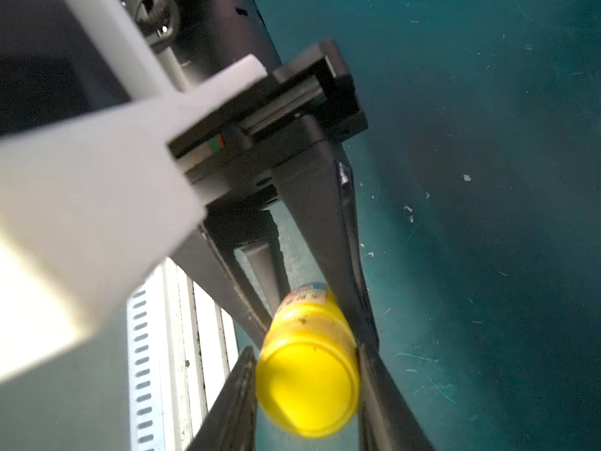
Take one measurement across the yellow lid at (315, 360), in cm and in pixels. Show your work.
Real span ≈ 3.0 cm
Opposite edges: (258, 362), (358, 360)
Apparent span = √((358 − 258)² + (362 − 360)²) = 100 px
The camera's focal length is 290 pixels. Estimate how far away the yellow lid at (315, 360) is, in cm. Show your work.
Depth = focal length × real span / apparent span = 290 × 3.0 / 100 = 8.7 cm
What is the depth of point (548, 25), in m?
0.293
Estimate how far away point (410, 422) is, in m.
0.065
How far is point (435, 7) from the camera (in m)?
0.339
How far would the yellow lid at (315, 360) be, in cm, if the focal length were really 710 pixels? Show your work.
Depth = focal length × real span / apparent span = 710 × 3.0 / 100 = 21.3 cm
